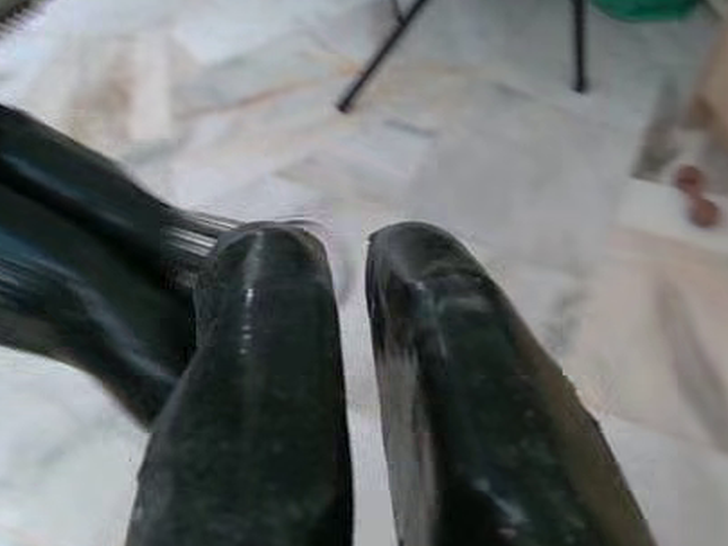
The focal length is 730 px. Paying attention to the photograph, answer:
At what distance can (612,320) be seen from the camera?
1004 mm

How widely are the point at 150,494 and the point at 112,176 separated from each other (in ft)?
0.289

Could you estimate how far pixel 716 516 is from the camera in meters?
0.881

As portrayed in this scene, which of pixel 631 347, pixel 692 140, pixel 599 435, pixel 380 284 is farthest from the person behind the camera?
pixel 692 140

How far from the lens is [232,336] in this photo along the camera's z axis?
69mm

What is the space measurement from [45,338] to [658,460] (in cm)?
91.4

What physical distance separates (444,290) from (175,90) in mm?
1326

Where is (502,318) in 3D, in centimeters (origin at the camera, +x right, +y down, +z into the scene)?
(1.3, 0.4, 7.1)

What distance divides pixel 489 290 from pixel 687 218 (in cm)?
112.4

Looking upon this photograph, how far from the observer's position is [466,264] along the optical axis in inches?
3.24

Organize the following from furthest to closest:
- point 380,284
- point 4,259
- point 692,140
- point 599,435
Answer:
1. point 692,140
2. point 4,259
3. point 380,284
4. point 599,435

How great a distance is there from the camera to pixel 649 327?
3.274ft

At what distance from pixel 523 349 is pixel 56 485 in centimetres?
96.8

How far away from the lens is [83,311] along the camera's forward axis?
0.399 feet

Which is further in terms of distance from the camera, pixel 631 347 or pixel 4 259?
pixel 631 347

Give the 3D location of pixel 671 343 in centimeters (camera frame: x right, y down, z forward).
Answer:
(40.8, 9.3, 98.5)

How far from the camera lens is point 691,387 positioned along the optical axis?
37.60 inches

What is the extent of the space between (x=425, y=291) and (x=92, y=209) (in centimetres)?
8.1

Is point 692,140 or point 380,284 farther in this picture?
point 692,140

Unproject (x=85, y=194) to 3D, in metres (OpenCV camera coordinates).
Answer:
(-0.052, -0.015, 0.133)

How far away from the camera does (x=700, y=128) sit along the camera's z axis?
118.6 centimetres

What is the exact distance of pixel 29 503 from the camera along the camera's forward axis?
899mm

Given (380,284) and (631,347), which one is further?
(631,347)
